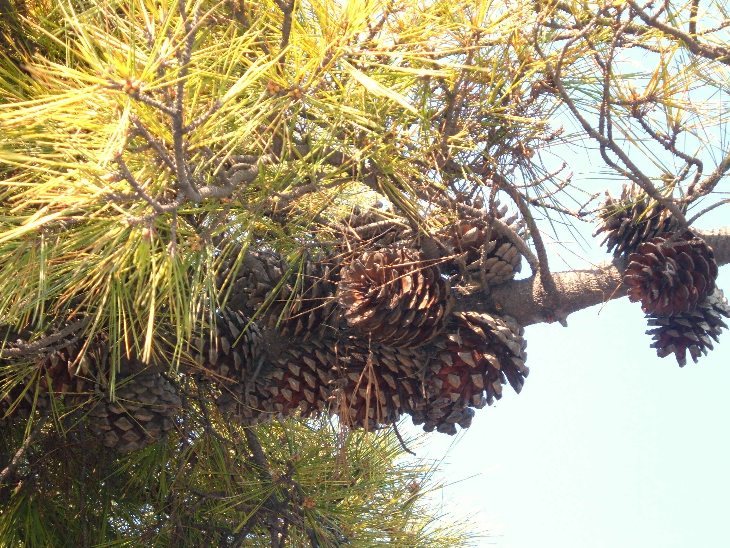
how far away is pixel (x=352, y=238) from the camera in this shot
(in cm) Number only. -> 73.2
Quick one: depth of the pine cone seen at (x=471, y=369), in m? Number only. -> 0.693
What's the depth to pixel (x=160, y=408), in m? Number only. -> 0.735
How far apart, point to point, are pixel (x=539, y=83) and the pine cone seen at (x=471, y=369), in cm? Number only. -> 19.6
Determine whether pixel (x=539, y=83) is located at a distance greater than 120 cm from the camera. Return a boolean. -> false
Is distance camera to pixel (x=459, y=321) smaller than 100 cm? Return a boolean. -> true
